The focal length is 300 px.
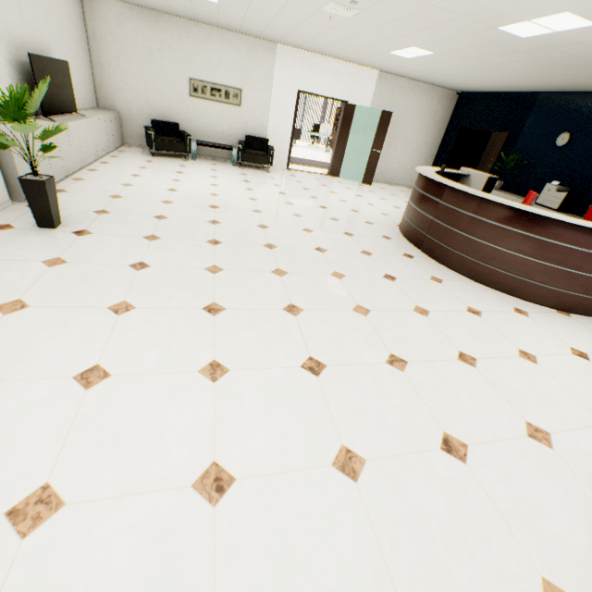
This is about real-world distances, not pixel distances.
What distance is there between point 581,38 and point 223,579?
6.33 metres

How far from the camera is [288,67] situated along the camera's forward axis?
803cm

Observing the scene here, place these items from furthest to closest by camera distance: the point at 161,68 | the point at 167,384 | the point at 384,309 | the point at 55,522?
1. the point at 161,68
2. the point at 384,309
3. the point at 167,384
4. the point at 55,522

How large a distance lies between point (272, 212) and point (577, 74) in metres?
5.82

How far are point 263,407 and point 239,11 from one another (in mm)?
7150

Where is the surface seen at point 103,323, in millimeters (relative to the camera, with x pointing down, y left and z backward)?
(213, 1503, -2307)

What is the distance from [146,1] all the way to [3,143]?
18.3 ft

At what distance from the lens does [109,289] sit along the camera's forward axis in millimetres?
2684

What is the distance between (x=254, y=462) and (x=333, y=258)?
9.85ft

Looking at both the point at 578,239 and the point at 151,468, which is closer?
the point at 151,468

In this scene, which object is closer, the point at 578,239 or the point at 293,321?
the point at 293,321

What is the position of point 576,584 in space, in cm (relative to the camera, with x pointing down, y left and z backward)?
(137, -133, -141)

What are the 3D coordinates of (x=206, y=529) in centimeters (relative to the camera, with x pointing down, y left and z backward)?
(105, 40, -133)

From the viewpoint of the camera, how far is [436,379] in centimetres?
243

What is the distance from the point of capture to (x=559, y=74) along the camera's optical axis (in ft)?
17.6

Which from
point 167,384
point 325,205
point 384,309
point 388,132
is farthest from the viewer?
point 388,132

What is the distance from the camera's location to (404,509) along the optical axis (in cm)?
155

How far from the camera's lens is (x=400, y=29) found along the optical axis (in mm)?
4715

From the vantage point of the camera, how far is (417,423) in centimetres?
203

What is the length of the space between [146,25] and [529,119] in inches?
374

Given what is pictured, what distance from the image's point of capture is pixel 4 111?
9.10 feet

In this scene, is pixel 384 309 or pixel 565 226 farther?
pixel 565 226

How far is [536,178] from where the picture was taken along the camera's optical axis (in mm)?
7082
